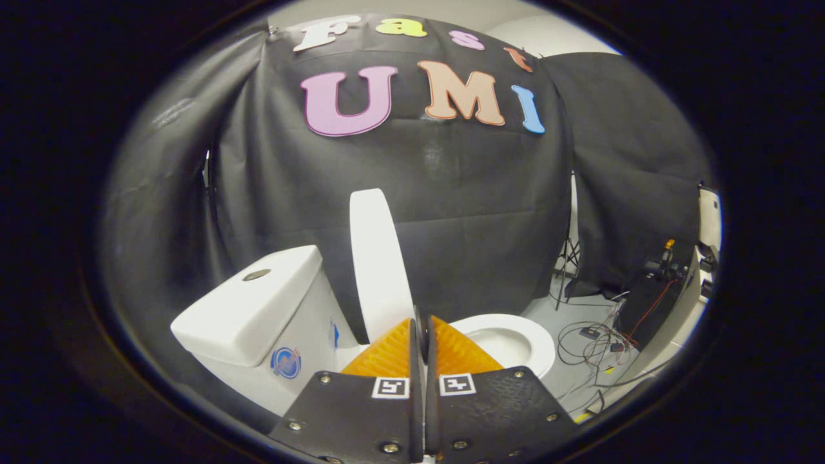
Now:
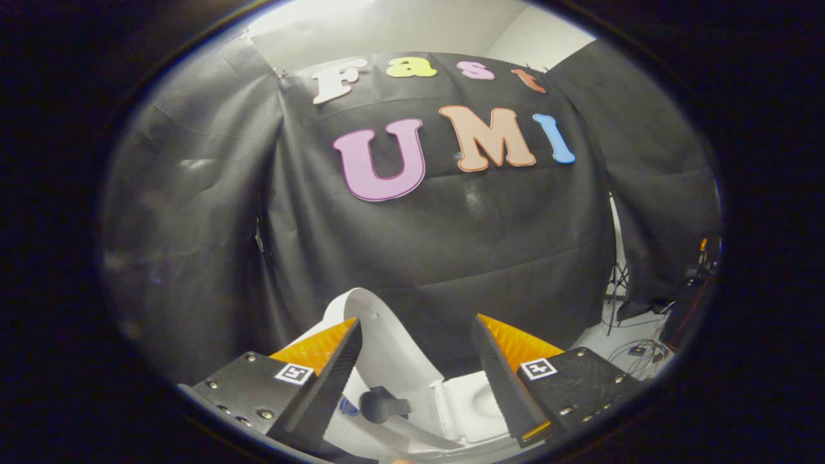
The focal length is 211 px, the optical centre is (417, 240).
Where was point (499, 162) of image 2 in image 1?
[467, 116]
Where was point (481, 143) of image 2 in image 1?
[453, 96]
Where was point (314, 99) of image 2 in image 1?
[295, 47]
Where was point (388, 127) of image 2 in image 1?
[361, 71]
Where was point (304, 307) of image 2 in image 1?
[243, 243]
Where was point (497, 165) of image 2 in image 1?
[464, 118]
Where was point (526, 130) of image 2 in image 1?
[501, 95]
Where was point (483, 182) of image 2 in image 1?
[447, 131]
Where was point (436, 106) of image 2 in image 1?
[415, 59]
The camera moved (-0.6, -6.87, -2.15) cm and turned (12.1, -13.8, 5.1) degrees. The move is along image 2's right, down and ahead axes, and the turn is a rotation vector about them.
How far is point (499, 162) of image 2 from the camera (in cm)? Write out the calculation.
Same point in image 1: (467, 116)
Lens distortion: too large to triangulate
Depth by eye ≈ 64.8 cm
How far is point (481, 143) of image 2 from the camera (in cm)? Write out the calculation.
Same point in image 1: (453, 96)
Lens distortion: too large to triangulate
Depth by eye ≈ 63.9 cm
